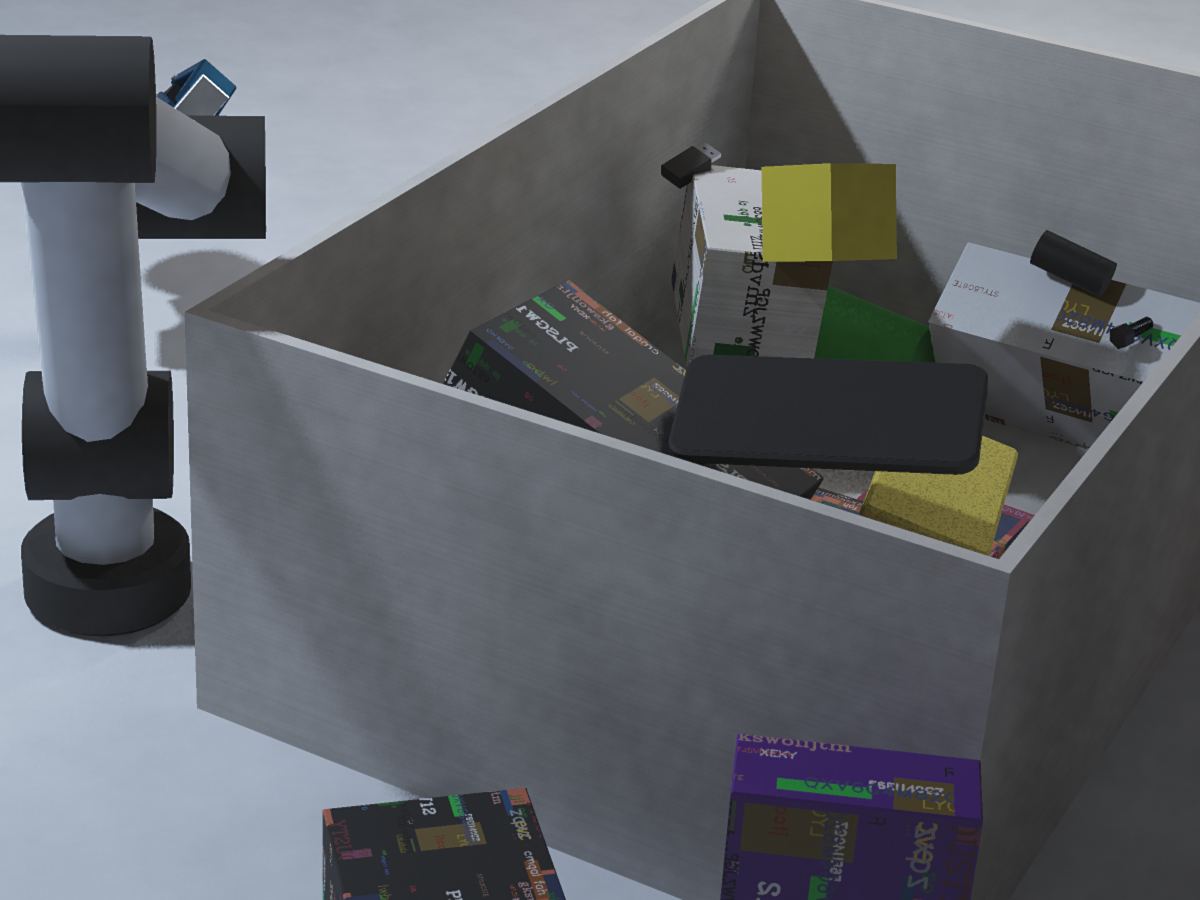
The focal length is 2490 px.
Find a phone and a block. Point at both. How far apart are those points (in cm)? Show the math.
Phone: pixel (831, 414), depth: about 118.3 cm
Block: pixel (829, 212), depth: about 133.0 cm
Difference in the image plane: about 11.1 cm
Depth difference = 133.0 - 118.3 = 14.7 cm
Distance = sqrt(difference in the image plane^2 + depth difference^2) = sqrt(11.1^2 + 14.7^2) = 18.4 cm
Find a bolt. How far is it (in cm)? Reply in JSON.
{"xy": [1128, 332], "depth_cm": 142.5}
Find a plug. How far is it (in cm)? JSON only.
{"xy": [689, 164], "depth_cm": 146.4}
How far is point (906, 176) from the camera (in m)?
1.597
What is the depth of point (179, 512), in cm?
140.2
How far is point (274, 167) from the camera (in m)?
1.836
